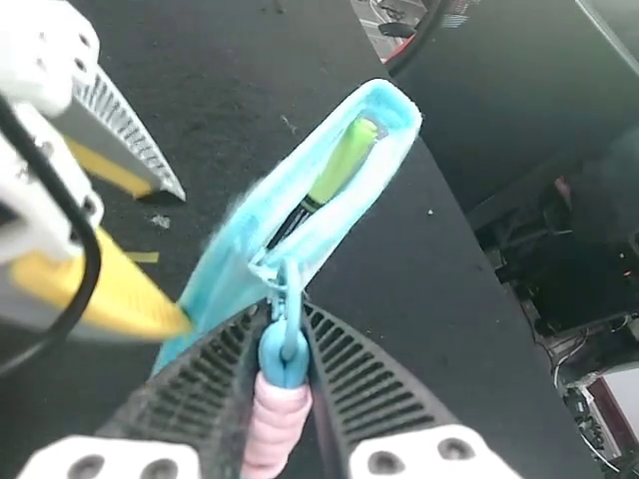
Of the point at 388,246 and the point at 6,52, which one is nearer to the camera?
the point at 6,52

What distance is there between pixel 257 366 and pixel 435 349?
31.0cm

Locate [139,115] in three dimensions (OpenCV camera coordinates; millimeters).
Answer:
(-147, -97, 352)

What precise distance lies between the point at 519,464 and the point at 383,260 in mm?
208

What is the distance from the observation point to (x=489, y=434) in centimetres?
38.7

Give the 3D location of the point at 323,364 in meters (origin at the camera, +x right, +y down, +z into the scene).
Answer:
(-0.001, 0.029, 0.103)

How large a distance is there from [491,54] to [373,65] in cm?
21.6

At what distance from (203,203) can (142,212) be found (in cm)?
4.5

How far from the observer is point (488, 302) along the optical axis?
45.3cm

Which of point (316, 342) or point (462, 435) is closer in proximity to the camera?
point (462, 435)

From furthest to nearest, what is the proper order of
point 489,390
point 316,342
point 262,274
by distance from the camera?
point 489,390 > point 262,274 > point 316,342

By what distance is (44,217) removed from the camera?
11.2 centimetres

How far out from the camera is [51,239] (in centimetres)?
11.4

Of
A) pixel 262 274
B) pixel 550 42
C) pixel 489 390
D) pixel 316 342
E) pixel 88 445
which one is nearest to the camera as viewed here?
pixel 88 445

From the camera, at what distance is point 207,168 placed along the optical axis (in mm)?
361

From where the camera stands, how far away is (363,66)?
51.2 centimetres

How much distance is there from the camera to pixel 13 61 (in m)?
0.12

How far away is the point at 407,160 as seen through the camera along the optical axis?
0.48 m

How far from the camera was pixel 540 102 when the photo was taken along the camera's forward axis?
0.60 m

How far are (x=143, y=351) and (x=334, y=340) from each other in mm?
216

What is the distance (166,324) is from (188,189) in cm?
20.9

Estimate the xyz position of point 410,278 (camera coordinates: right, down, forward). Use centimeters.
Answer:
(7.7, 3.6, 41.7)

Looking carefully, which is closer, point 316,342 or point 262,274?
point 316,342
